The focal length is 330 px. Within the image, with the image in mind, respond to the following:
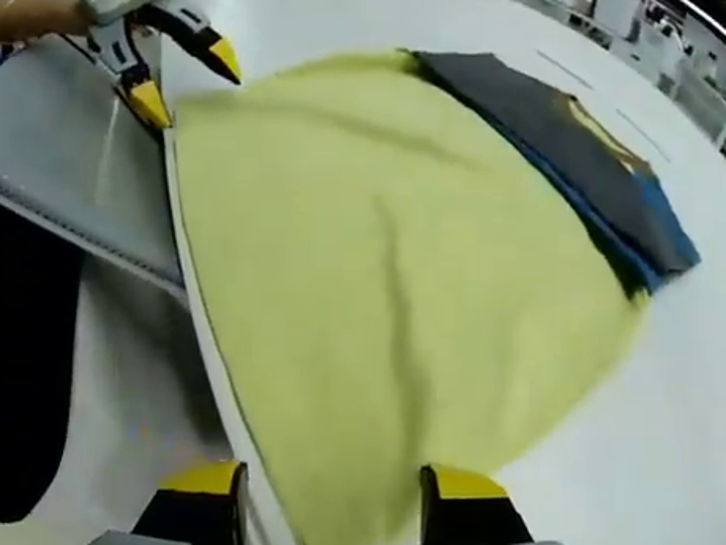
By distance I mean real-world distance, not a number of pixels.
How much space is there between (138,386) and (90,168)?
0.135 meters

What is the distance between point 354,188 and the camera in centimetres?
19.4

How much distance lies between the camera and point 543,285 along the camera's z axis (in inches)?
6.49

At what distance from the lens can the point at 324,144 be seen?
0.218 m

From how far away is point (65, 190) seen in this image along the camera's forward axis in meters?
0.112

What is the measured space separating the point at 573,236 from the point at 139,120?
35.7cm

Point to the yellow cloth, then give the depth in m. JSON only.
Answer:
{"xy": [403, 253], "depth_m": 0.169}

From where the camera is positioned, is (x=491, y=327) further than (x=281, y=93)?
No

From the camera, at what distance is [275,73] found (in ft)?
0.948

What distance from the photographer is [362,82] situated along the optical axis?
274 mm

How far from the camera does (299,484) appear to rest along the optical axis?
0.356ft

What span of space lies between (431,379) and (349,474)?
2.04 inches

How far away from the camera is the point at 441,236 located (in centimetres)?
17.7

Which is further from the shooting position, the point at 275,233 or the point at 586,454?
the point at 275,233

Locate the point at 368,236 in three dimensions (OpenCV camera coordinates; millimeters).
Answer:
(3, -19, 174)

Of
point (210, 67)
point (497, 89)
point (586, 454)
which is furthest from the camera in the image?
point (497, 89)

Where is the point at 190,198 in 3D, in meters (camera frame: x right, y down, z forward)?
(-0.109, -0.051, 0.191)

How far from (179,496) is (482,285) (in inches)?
6.15
